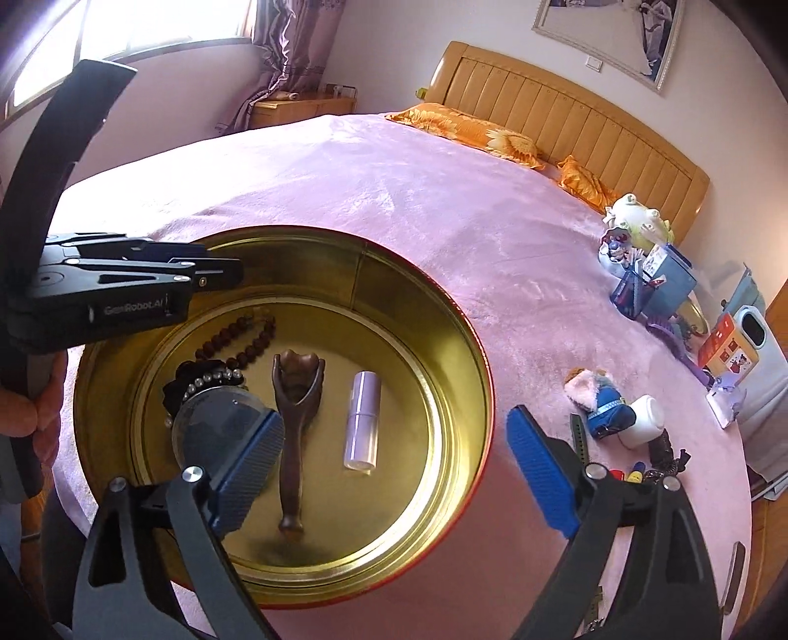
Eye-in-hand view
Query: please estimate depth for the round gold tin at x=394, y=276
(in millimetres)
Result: 254 mm.
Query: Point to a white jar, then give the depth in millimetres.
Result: x=645, y=421, 259 mm
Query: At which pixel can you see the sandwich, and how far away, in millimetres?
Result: No sandwich in this image.
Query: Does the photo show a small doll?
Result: Yes.
